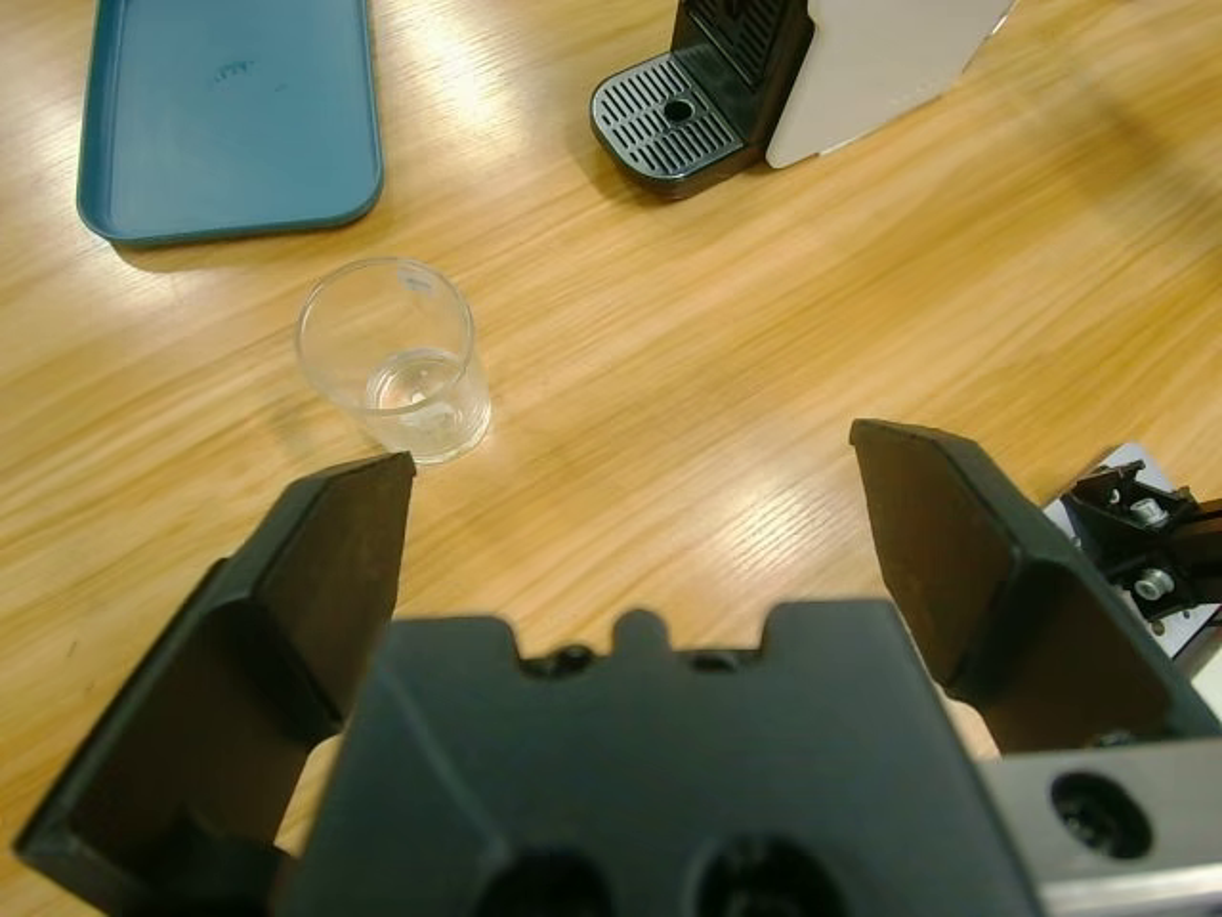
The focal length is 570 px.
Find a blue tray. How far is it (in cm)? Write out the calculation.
Position in the image: (231, 113)
Opposite edges: (84, 122), (375, 122)
Size in pixels = 375 - 84 = 291 px
Physical size ≈ 17.3 cm
Distance from the camera = focal length × physical size / size in pixels = 570 × 17.3 / 291 = 33.9 cm
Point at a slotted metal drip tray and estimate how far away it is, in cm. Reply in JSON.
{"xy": [655, 119], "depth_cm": 34.9}
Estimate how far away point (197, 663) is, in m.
0.069
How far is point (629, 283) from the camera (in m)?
0.350
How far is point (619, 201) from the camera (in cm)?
36.3
